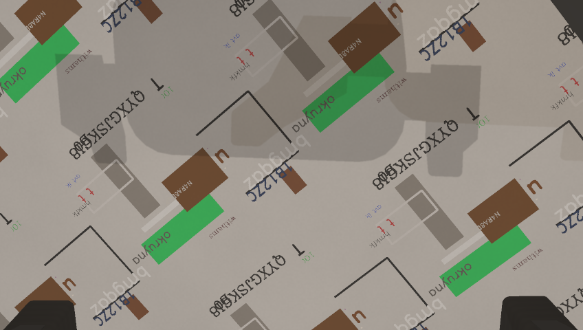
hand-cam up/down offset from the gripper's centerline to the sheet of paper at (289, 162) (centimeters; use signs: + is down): -2
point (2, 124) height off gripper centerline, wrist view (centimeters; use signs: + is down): -3
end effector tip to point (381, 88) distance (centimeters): 8
